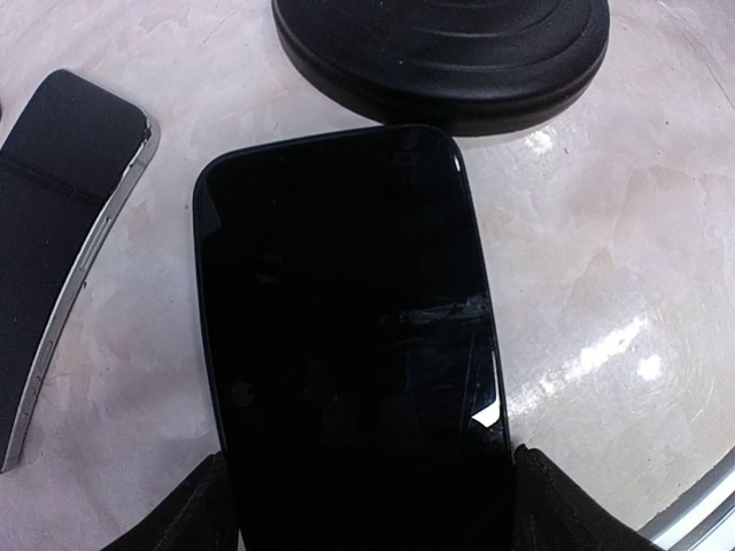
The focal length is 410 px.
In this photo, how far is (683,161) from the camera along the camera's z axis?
0.336 ft

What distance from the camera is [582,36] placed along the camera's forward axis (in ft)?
0.30

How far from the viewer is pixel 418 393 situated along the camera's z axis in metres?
0.09

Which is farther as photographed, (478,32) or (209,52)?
(209,52)

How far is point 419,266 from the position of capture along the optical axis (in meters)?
0.09

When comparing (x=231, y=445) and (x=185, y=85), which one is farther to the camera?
(x=185, y=85)

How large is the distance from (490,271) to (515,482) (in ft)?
0.18

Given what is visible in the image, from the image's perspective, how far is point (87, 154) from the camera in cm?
10.3

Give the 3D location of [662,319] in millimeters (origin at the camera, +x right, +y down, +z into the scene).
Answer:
(87, 13, 98)

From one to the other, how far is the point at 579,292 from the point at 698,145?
7.6 centimetres

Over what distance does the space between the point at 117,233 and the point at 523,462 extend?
131mm

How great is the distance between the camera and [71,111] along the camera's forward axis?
0.10 metres

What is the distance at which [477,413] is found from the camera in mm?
91

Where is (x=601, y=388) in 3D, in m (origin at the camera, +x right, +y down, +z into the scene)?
(0.064, 0.031, 0.097)

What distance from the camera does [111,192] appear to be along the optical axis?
10.1cm

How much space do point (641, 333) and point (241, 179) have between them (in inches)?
4.64

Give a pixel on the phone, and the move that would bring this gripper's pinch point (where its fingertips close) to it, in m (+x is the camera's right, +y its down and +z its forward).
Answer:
(350, 333), offset (-0.005, -0.038, -0.002)
